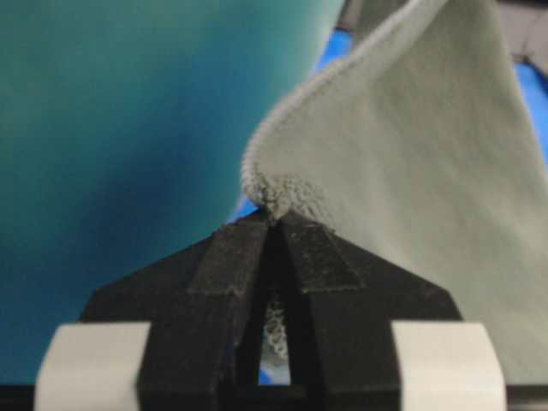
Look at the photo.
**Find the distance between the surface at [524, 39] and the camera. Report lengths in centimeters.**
71 centimeters.

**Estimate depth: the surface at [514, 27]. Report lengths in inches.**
29 inches.

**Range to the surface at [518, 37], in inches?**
28 inches.

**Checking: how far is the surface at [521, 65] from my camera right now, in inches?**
27 inches.

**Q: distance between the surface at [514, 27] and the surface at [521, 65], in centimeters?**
7 centimeters.

